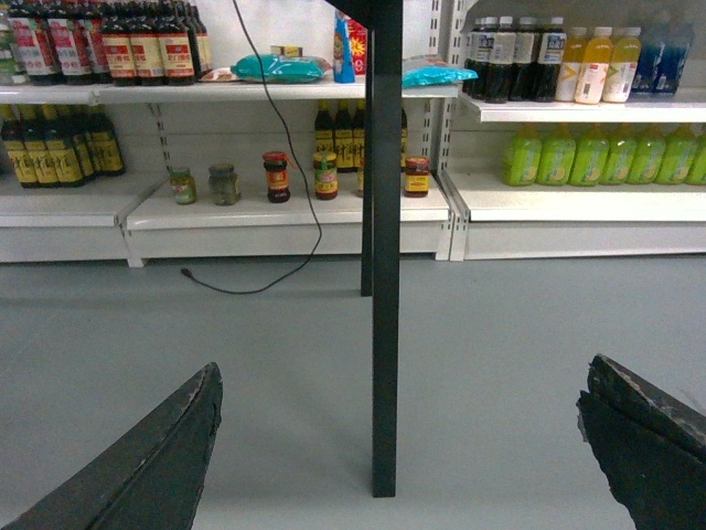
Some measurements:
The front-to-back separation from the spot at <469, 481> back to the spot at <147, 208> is 1.8ft.
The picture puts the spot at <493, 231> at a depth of 4.2ft.
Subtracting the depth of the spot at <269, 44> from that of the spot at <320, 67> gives -0.7ft.
